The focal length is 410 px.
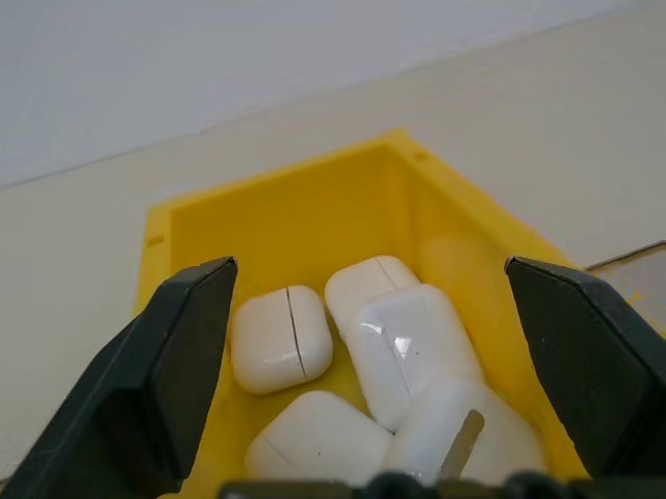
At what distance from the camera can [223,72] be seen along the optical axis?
16.54 inches

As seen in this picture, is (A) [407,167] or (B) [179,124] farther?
(B) [179,124]

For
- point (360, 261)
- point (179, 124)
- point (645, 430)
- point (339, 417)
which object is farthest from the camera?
point (179, 124)

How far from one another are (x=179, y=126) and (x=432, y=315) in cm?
38.2

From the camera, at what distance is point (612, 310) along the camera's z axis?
0.224 feet

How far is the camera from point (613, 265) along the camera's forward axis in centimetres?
19.5

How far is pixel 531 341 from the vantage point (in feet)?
0.30

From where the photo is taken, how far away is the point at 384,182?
6.81 inches

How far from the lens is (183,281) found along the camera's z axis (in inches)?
3.01

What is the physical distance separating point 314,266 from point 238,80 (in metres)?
0.32

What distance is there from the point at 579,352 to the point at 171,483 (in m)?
0.08

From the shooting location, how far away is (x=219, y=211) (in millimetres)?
159

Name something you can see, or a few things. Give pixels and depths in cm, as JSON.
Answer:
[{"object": "uppermost case", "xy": [410, 348], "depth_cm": 14.2}]

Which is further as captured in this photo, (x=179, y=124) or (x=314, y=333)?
(x=179, y=124)

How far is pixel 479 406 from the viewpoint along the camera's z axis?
5.01 inches

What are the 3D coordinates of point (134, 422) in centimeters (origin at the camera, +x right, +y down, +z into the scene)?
(-2.9, 2.6, 6.0)

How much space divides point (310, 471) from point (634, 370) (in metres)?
0.10

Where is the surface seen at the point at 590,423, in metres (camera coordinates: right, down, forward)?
(0.046, 0.031, 0.071)
